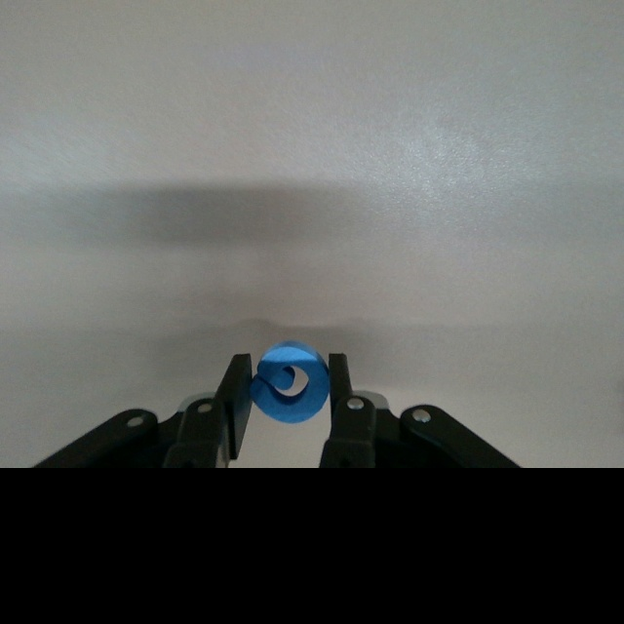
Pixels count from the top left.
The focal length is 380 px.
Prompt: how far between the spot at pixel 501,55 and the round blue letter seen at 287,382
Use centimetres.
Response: Roughly 17.2 cm.

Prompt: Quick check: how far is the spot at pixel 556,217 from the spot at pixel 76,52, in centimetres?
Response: Roughly 23.7 cm.

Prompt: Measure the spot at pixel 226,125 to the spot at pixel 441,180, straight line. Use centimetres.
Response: Roughly 10.4 cm.

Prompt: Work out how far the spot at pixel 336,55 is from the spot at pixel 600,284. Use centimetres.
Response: Roughly 16.8 cm.

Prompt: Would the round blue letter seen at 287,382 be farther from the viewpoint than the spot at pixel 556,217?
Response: No.

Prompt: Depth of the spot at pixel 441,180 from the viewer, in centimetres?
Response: Roughly 17.7 cm.

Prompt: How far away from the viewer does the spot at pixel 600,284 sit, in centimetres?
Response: Roughly 18.2 cm.

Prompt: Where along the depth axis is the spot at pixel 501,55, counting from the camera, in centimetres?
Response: Roughly 17.0 cm.

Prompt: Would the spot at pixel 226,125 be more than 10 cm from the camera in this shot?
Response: Yes.

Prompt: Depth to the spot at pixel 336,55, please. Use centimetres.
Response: Roughly 17.1 cm.

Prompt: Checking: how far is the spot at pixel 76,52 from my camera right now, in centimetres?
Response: Roughly 17.2 cm.

